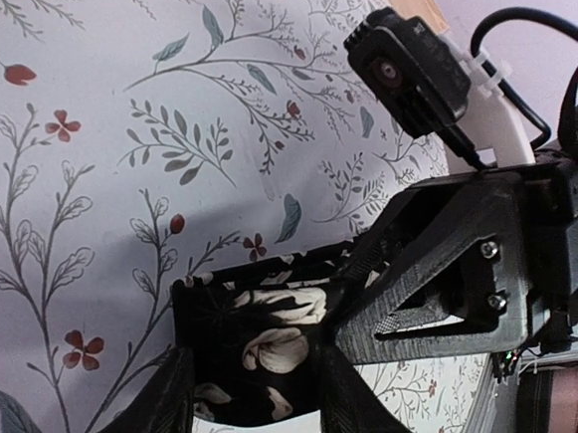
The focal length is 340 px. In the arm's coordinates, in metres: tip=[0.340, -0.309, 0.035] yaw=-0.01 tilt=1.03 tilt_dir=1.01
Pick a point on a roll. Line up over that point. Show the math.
Roll: at (260, 338)
Spot straight below the gripper: (257, 361)
Offset right in the image ≈ -0.005 m
Offset up in the image ≈ 0.008 m
Image right, in the arm's axes = (cos(yaw), sin(yaw)) = (cos(-0.01), sin(-0.01)) = (1.000, -0.010)
Image up, in the arm's axes = (-sin(yaw), cos(yaw)) = (0.010, 1.000)
Move = offset right × image right + offset up × image up = -0.005 × (1.000, -0.010) + 0.008 × (0.010, 1.000) = (-0.005, 0.008) m
Target = tip + move = (0.340, -0.309) + (-0.005, 0.008) = (0.335, -0.301) m
Length of the move = √((-0.005)² + 0.008²) = 0.009 m
Already lined up (within 0.02 m)? 0.009 < 0.02, so yes
